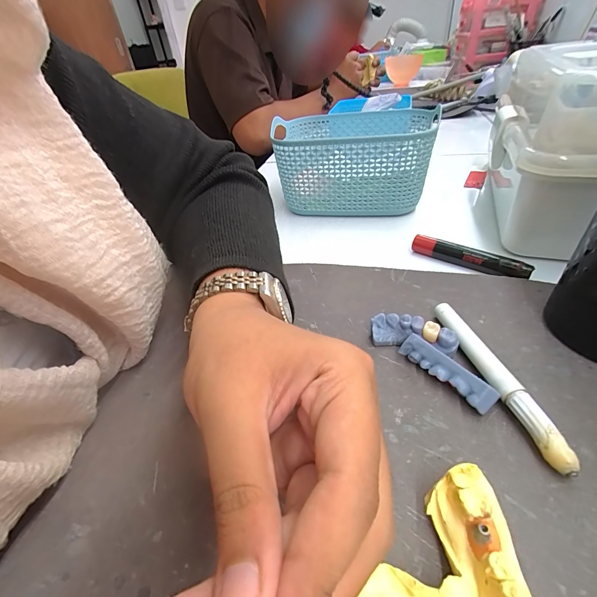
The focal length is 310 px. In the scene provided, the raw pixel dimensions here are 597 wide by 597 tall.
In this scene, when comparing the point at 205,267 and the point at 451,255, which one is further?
the point at 451,255

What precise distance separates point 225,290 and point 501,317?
0.594 feet

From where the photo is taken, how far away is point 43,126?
136mm

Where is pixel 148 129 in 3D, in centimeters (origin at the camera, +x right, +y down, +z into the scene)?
(-10.6, -11.9, 22.0)

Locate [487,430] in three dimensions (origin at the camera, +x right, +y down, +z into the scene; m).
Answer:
(0.092, 0.065, 0.153)

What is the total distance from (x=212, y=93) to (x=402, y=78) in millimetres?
764

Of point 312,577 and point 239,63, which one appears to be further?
point 239,63

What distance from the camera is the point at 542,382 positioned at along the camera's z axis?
170 mm

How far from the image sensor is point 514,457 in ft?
0.467

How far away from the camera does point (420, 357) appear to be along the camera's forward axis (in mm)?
181

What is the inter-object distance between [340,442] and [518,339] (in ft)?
0.545

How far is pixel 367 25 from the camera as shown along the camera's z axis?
1782mm

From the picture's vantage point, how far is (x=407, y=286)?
24.4 cm

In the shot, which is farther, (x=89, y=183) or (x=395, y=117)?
(x=395, y=117)

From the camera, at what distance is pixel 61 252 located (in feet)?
0.433

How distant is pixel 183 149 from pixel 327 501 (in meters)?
0.254

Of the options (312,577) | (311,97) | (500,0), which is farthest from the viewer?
(500,0)

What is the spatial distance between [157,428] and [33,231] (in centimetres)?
11.3

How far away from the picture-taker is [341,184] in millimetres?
320

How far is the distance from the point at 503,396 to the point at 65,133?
9.53 inches

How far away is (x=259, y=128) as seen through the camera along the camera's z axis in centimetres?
62.4

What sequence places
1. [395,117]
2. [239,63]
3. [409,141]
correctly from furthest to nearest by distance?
1. [239,63]
2. [395,117]
3. [409,141]

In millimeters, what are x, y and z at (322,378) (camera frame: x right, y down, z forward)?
(8, 26, 103)
